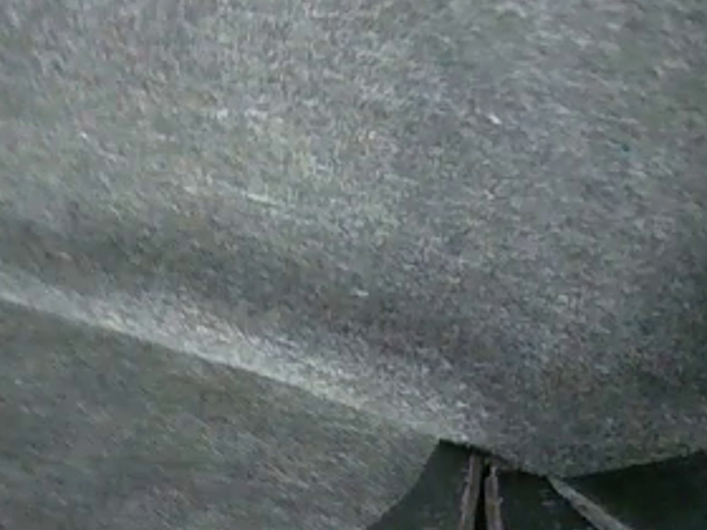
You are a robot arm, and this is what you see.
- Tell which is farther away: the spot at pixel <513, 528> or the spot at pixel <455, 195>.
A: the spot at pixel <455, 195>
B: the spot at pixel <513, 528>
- A: the spot at pixel <455, 195>
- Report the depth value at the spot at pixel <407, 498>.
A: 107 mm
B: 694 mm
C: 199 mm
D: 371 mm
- A: 107 mm
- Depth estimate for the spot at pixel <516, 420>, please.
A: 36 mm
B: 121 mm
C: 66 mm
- B: 121 mm
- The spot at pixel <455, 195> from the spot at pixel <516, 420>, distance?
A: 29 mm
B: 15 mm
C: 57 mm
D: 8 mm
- A: 29 mm
